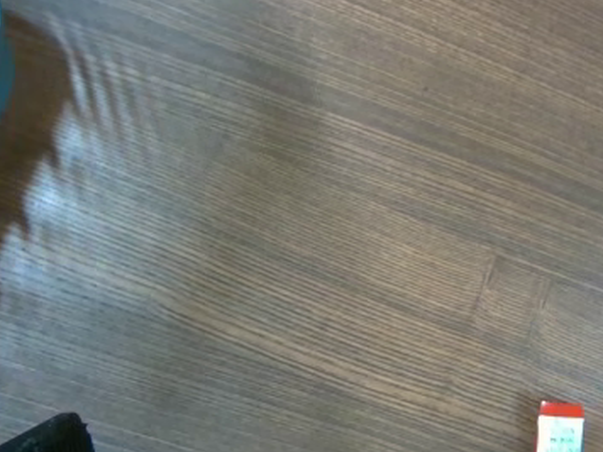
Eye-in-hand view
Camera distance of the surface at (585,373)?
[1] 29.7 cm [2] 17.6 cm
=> [1] 29.7 cm
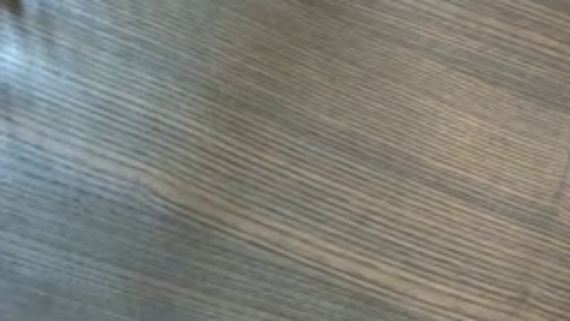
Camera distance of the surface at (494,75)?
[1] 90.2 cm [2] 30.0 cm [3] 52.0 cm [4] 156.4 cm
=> [2] 30.0 cm
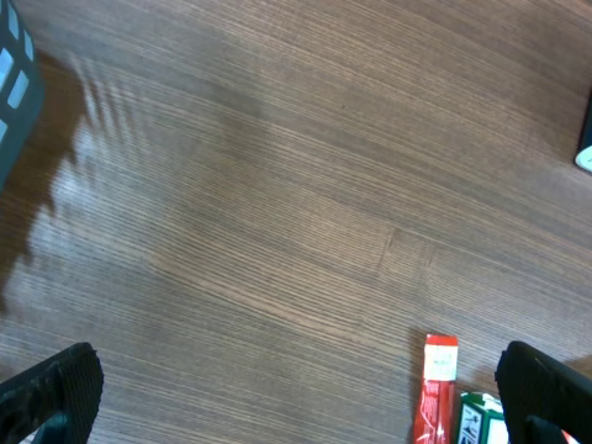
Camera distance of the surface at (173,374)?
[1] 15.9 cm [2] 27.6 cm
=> [2] 27.6 cm
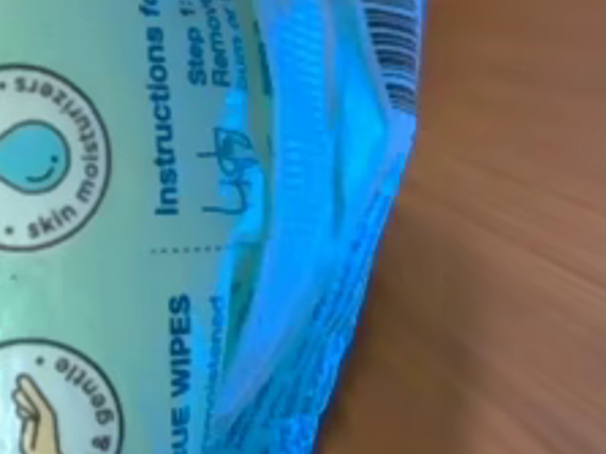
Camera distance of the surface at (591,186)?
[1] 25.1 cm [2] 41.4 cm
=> [2] 41.4 cm
